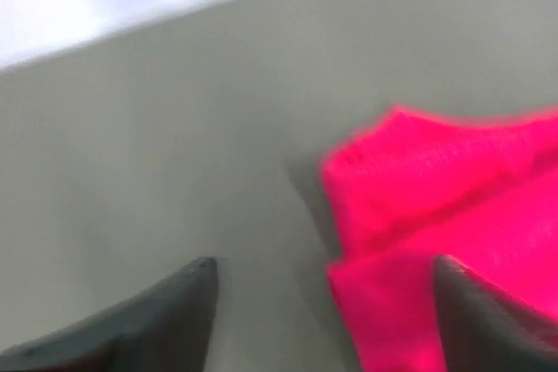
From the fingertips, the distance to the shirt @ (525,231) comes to 71 mm.
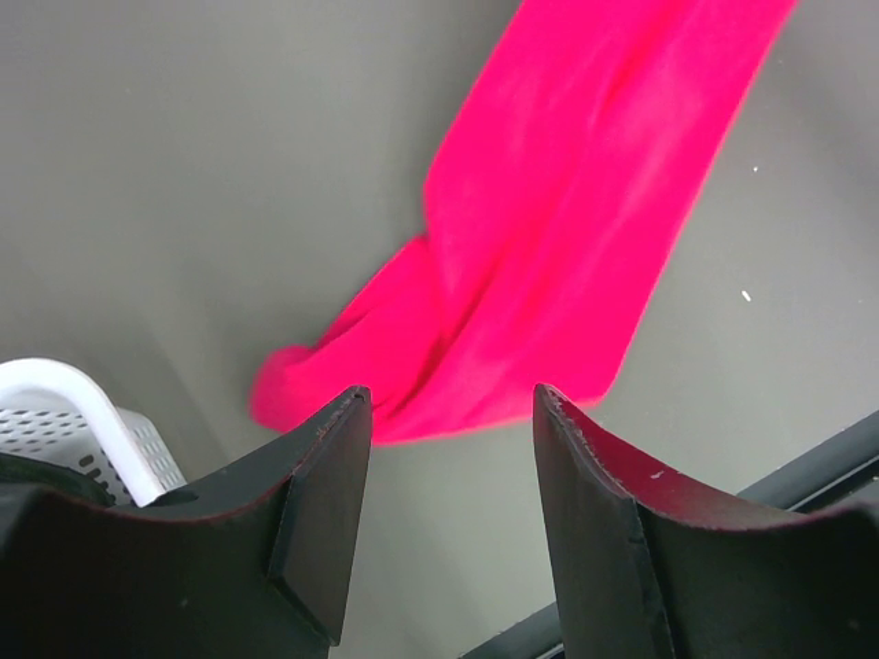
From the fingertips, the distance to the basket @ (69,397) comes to 192 mm.
